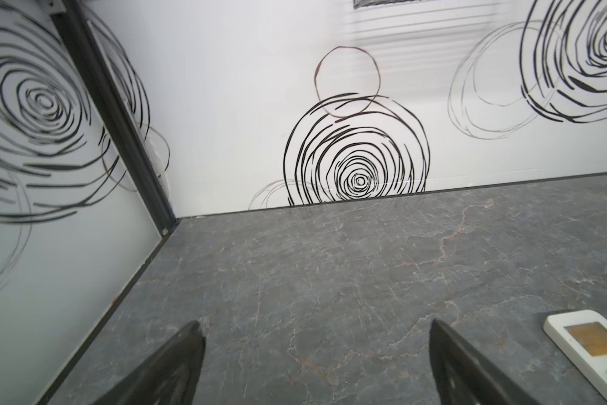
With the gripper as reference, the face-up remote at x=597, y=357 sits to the right.
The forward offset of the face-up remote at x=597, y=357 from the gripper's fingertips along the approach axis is 0.067 metres.
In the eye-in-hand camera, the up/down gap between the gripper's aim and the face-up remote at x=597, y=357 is 0.132 metres down.
